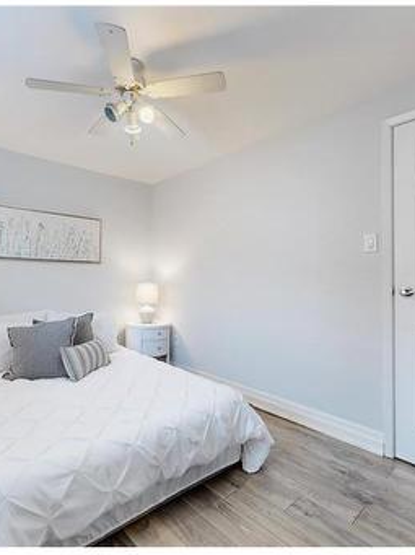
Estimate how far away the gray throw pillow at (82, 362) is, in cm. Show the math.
Endpoints: (63, 366), (109, 353)
Actual size ≈ 31.9 cm
Size in the image = √((109 - 63)² + (366 - 353)²) = 48 px
Focal length ≈ 320 px
Distance from the camera = focal length × actual size / size in the image = 320 × 31.9 / 48 = 212.7 cm
